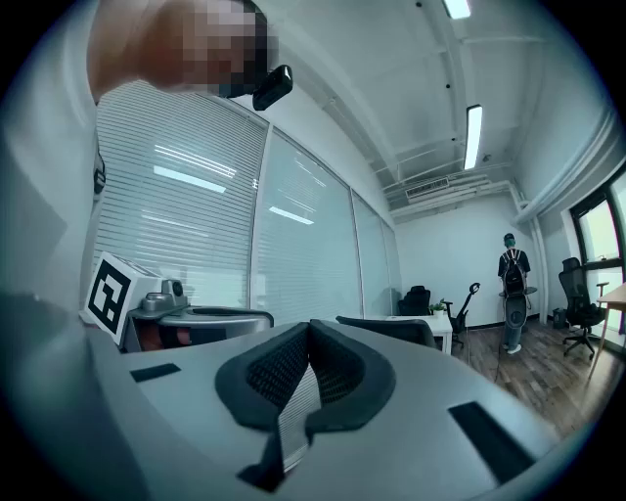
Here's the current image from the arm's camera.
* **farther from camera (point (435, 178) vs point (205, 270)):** point (435, 178)
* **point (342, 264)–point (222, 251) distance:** 93 centimeters
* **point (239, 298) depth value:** 58 centimeters
